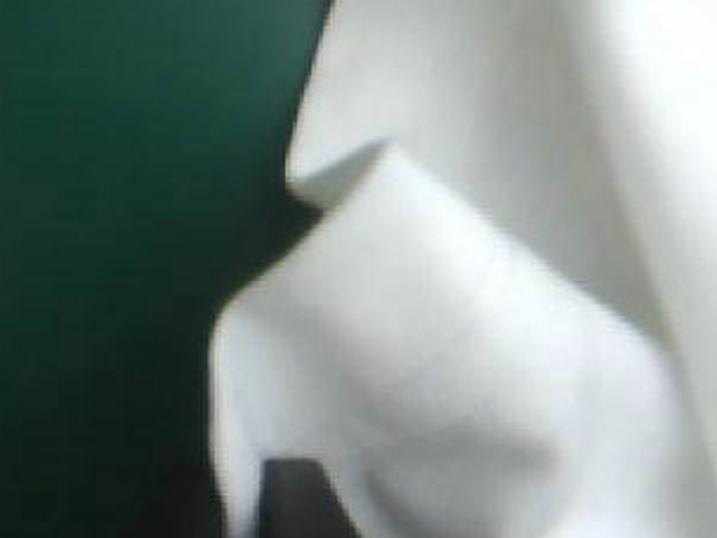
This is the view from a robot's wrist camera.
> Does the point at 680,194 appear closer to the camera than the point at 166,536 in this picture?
No.
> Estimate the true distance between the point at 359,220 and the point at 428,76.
I get 2.2 centimeters.
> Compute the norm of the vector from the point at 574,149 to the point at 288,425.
About 4.6 centimeters, straight-line.
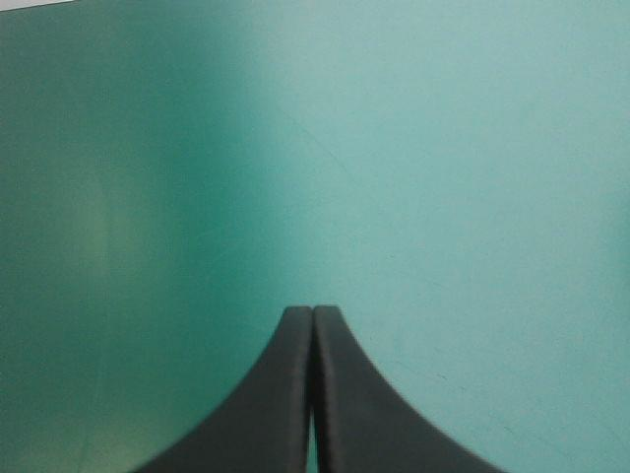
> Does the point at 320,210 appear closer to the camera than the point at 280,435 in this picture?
No.
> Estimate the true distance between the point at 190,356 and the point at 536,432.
I get 27.1 centimeters.
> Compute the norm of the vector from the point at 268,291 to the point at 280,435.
About 35.7 centimeters, straight-line.
